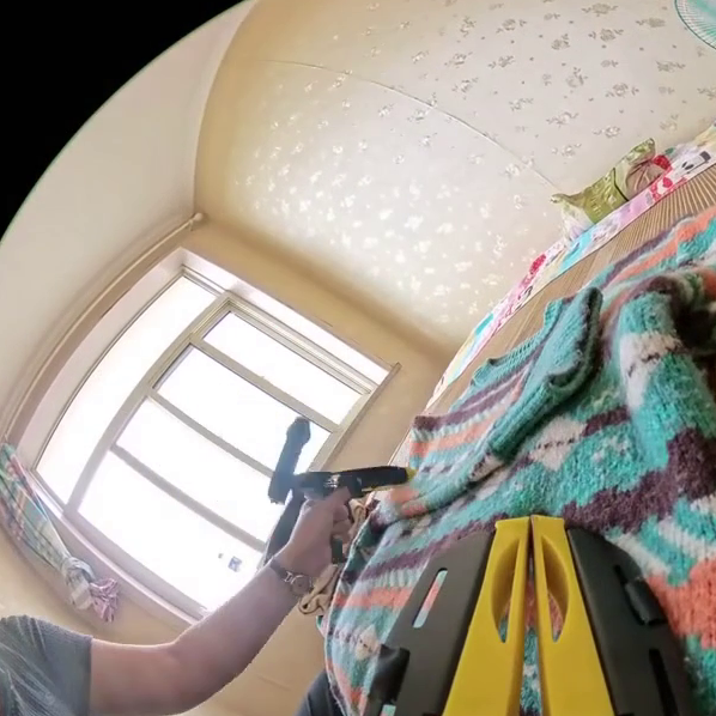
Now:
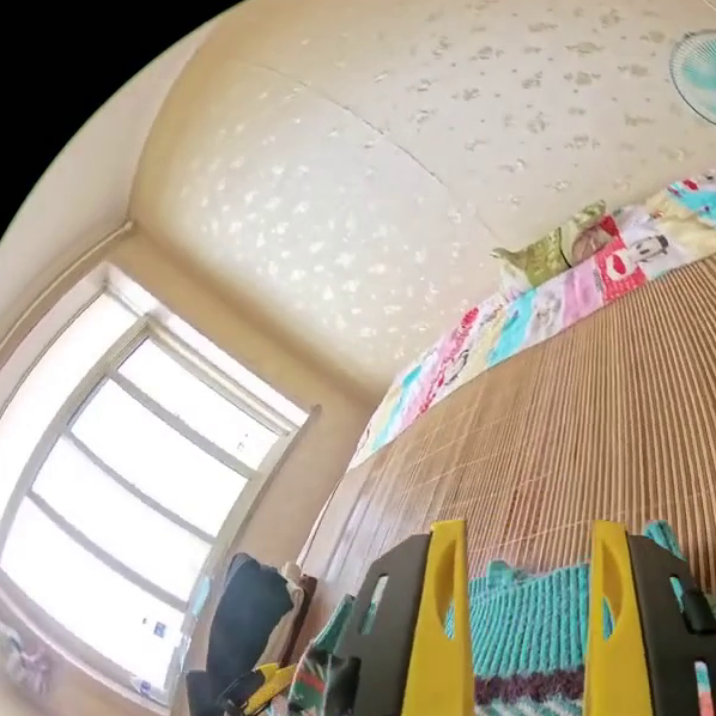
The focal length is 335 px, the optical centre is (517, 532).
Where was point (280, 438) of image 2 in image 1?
[362, 396]
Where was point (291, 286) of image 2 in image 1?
[364, 253]
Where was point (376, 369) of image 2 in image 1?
[451, 326]
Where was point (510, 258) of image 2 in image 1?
[569, 200]
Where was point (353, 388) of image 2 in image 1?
[430, 345]
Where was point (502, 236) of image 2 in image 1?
[560, 183]
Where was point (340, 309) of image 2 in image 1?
[413, 270]
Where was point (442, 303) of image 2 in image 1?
[510, 255]
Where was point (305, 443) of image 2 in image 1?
[385, 398]
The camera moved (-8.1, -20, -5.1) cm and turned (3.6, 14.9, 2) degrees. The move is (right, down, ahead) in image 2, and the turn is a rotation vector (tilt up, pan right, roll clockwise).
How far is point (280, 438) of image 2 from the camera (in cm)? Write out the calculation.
In image 1: (362, 396)
Lens distortion: too large to triangulate
Depth by eye ≈ 212.4 cm
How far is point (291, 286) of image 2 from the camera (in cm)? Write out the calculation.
In image 1: (364, 253)
Lens distortion: too large to triangulate
Depth by eye ≈ 160.9 cm
